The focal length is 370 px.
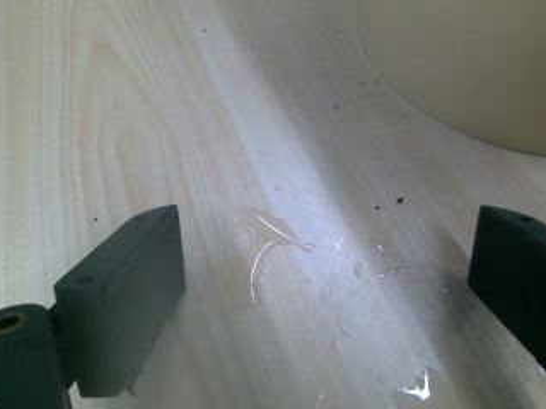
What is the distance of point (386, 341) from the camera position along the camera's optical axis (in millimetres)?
95

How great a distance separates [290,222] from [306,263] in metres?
0.014

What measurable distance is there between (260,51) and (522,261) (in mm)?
121

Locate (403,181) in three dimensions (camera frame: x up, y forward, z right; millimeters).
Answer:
(7, 117, 42)

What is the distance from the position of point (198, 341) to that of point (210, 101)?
0.084 metres

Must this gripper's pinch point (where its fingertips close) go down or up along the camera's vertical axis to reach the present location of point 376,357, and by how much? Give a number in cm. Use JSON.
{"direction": "down", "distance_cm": 3.3}

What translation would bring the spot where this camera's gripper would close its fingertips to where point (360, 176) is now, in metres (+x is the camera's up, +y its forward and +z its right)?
(0.015, 0.007, 0.013)

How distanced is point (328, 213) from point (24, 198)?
0.316 feet

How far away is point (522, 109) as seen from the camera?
4.13 inches

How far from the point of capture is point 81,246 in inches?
4.44

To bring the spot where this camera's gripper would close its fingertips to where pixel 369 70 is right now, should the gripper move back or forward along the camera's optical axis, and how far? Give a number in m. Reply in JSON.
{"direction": "forward", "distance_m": 0.030}

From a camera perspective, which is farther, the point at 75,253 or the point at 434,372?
the point at 75,253

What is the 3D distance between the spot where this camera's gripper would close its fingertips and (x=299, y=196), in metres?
0.012

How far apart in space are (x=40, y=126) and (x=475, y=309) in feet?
0.503

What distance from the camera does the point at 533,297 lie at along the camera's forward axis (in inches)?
2.68

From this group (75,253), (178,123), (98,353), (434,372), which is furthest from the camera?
(178,123)

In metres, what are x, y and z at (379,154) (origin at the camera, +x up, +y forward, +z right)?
(0.017, 0.123, 0.036)

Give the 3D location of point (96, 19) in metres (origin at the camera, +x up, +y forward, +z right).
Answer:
(0.081, 0.165, -0.076)

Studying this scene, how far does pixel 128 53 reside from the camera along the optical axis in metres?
0.153

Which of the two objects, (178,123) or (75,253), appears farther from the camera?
(178,123)

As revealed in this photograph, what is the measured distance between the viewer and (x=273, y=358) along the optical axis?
95mm

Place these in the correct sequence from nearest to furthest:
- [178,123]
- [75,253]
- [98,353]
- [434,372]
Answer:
[98,353] < [434,372] < [75,253] < [178,123]

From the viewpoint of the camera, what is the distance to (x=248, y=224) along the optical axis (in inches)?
4.45

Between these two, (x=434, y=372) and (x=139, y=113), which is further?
(x=139, y=113)

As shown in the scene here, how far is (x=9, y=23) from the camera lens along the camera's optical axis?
0.545 feet

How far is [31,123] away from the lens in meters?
0.137
